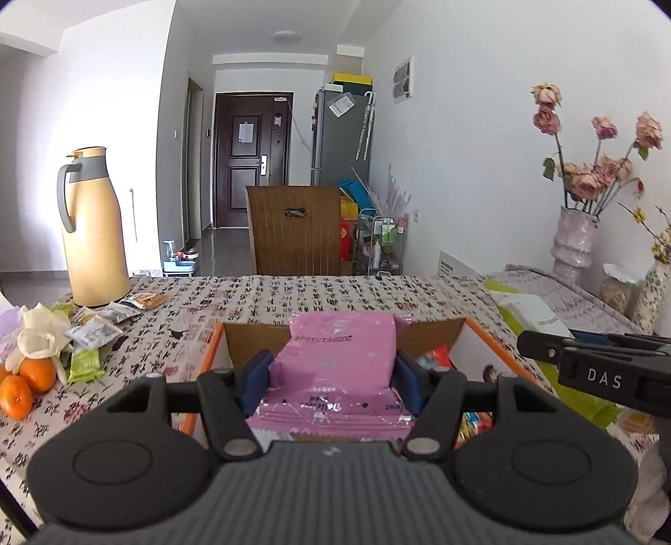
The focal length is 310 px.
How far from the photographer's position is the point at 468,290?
2.303ft

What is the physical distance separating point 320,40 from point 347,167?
1.927 metres

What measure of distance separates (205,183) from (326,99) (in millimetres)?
2158

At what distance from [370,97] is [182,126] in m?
1.991

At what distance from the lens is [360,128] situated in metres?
2.857

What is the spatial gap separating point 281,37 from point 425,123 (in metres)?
2.652

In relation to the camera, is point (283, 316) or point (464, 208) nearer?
point (283, 316)

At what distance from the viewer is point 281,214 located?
119.0 centimetres

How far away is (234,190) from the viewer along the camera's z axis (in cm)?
444.7

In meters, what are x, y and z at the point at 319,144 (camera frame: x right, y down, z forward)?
(-0.132, -1.330, 2.881)

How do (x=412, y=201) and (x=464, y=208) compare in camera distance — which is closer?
(x=464, y=208)

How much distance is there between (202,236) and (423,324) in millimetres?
4088

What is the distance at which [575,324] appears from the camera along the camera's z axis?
0.523 meters

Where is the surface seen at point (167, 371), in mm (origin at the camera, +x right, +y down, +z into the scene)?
(-216, 120, 357)

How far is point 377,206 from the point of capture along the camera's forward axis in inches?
102.56

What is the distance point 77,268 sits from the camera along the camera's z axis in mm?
458

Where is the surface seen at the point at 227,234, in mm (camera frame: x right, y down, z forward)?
(-1474, -628, 4180)

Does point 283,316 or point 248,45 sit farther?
point 248,45

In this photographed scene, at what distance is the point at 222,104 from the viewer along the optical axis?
12.997 ft

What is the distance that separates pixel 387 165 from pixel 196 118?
2.576 meters

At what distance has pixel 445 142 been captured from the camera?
1582 mm

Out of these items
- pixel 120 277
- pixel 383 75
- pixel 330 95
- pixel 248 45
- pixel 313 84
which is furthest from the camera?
pixel 313 84

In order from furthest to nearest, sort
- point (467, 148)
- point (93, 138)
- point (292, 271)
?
1. point (93, 138)
2. point (467, 148)
3. point (292, 271)
